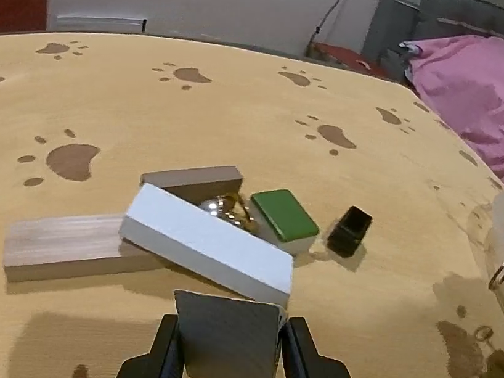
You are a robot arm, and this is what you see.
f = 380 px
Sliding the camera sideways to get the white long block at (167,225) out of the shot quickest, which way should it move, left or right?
Right.
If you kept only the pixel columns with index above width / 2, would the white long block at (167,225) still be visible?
No.
